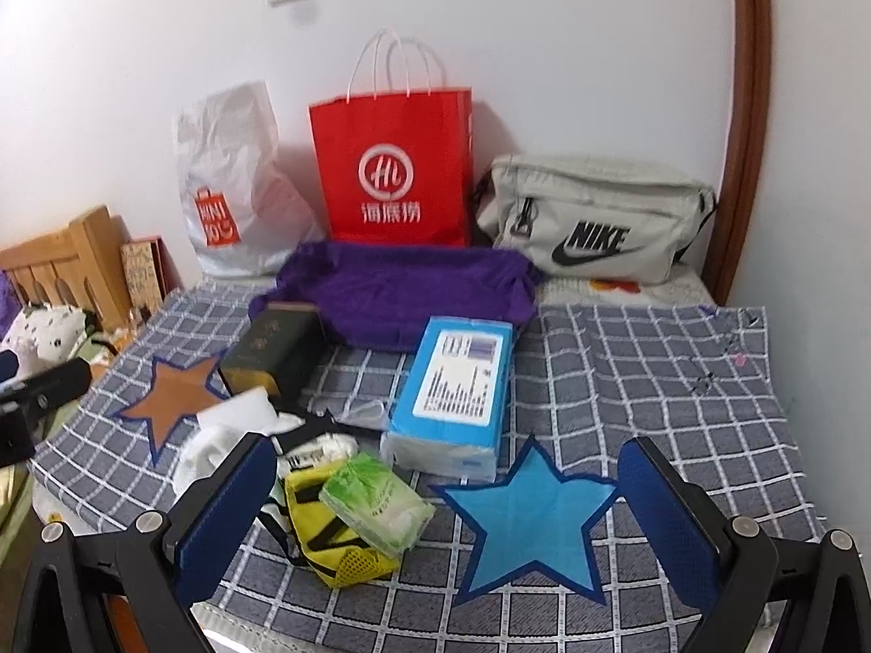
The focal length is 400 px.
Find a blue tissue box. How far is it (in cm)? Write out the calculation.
Position in the image: (448, 418)
Edges: (404, 387), (505, 404)
Span in the image = sqrt((505 - 404)^2 + (404 - 387)^2) = 102 px
Physical span ≈ 9.0 cm
Distance = focal length * physical span / span in the image = 400 * 9.0 / 102 = 35.3 cm
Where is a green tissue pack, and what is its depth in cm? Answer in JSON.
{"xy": [382, 510], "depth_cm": 27.0}
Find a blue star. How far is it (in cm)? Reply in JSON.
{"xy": [535, 518], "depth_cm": 29.5}
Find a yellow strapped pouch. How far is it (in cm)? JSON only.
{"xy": [342, 559], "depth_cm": 24.9}
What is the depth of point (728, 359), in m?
0.43
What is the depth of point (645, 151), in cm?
60.3
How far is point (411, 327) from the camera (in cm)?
45.7
